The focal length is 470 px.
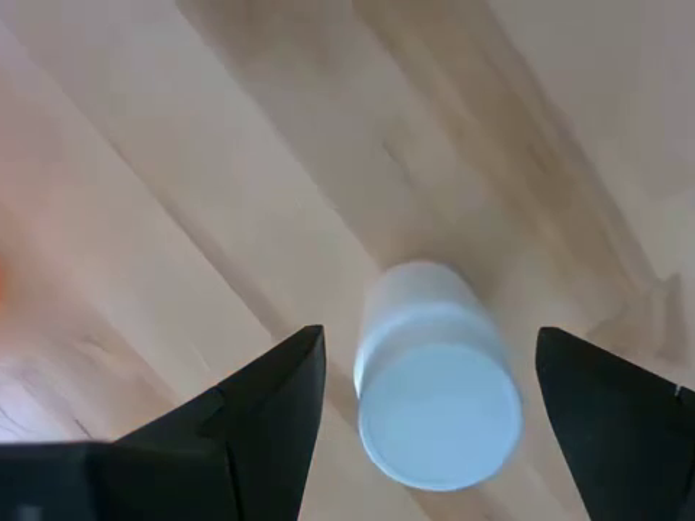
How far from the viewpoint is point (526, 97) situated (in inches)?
5.91

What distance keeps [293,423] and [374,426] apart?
0.093 ft

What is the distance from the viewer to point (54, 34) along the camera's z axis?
157mm

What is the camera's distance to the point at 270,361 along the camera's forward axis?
87 mm

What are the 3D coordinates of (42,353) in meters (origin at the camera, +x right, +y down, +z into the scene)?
(-0.111, 0.034, 0.182)

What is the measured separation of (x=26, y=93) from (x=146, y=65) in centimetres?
4.1

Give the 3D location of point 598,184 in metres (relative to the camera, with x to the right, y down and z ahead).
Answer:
(0.087, -0.026, 0.154)

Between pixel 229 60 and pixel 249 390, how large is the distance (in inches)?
4.69

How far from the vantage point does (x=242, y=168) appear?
162 millimetres

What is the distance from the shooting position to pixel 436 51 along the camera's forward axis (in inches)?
5.88

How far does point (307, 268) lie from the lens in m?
0.168

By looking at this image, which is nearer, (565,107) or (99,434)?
(565,107)

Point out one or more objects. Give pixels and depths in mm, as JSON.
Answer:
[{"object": "sixth bottle", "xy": [433, 384], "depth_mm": 101}]

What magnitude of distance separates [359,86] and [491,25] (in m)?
0.046

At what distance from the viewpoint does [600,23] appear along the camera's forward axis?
0.144 metres

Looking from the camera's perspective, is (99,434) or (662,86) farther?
(99,434)

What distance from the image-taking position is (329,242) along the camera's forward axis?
165 millimetres
